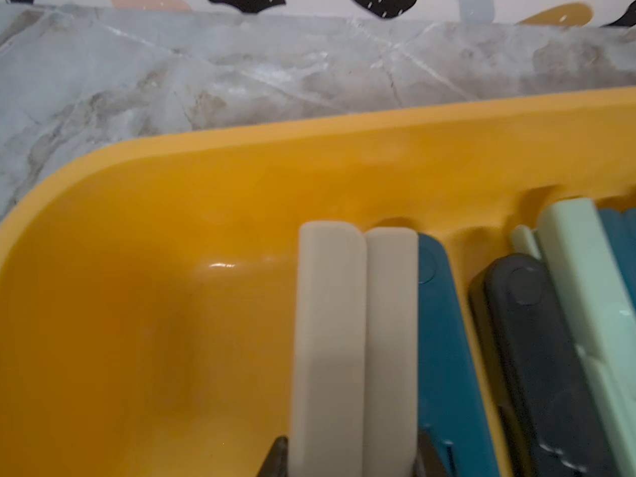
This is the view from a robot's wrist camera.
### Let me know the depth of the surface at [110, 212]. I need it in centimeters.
It's 13.1 centimeters away.

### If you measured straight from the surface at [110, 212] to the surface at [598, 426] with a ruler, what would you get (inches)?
7.9 inches

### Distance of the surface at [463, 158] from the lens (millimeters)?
About 139 millimeters from the camera.

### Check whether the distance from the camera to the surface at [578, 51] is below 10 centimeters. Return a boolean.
False

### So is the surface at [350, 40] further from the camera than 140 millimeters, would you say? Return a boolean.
True

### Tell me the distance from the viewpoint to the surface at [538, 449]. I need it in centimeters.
I'd say 11.9 centimeters.

